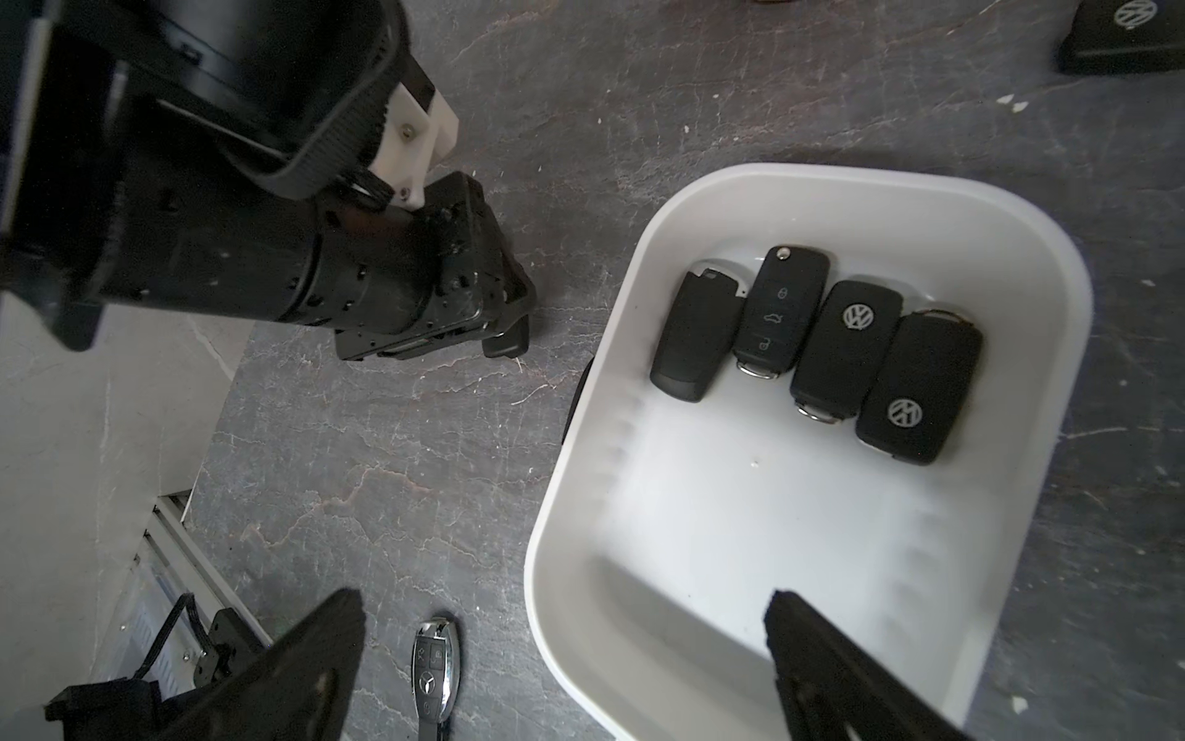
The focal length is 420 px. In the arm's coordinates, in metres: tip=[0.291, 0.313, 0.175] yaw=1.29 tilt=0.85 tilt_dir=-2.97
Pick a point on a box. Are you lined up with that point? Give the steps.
Box: pixel (738, 514)
Where the gripper would land, going straight down: (697, 545)
Offset right in the image ≈ 0.022 m
Offset up in the image ≈ 0.016 m
Image right, in the arm's axes = (cos(yaw), sin(yaw)) = (cos(1.29), sin(1.29)) = (0.277, 0.961)
Image up, in the arm's axes = (-sin(yaw), cos(yaw)) = (-0.961, 0.277)
Move = offset right × image right + offset up × image up = 0.022 × (0.277, 0.961) + 0.016 × (-0.961, 0.277) = (-0.009, 0.026) m
New position = tip + move = (0.291, 0.313) + (-0.009, 0.026) = (0.282, 0.339) m
Distance to move = √((-0.009)² + 0.026²) = 0.028 m
Lined up (within 0.02 m)? 0.028 ≥ 0.02, so no
